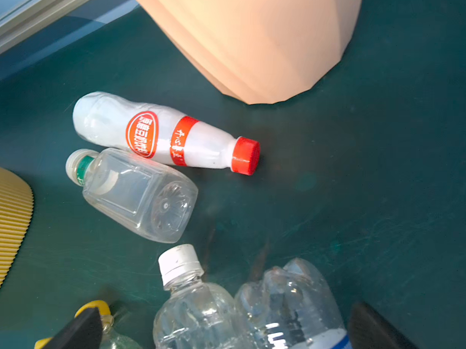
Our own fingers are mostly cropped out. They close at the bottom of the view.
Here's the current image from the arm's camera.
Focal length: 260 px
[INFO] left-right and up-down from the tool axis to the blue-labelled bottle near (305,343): 5.0cm to the right; 5.4cm down
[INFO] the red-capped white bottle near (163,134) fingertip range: 17.3cm
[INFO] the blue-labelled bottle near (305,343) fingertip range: 7.7cm
